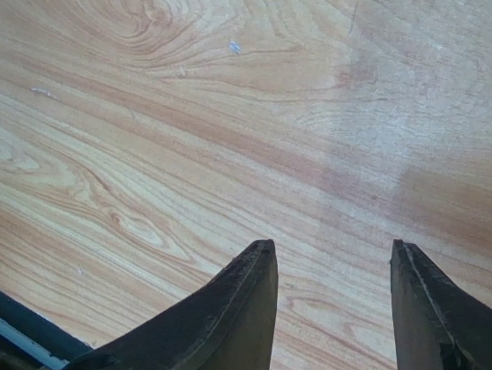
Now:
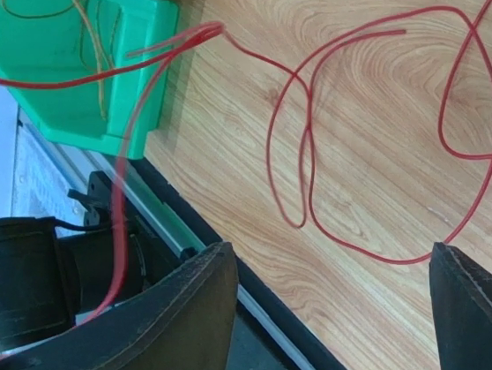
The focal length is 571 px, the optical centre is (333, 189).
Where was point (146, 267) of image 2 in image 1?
out of view
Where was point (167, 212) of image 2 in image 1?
out of view
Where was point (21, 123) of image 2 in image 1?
out of view
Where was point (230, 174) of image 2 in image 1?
out of view
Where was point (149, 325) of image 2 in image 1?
on the gripper
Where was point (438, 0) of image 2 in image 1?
out of view
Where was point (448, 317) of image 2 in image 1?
on the gripper
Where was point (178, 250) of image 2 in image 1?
out of view
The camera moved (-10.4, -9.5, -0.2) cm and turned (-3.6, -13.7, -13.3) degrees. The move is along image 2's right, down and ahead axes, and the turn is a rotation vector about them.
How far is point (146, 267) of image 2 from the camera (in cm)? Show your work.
Match in image 1: out of view, so can't triangulate
Depth by eye ≈ 46.0 cm
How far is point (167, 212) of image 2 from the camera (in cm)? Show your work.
Match in image 1: out of view, so can't triangulate
Depth by eye ≈ 46.4 cm
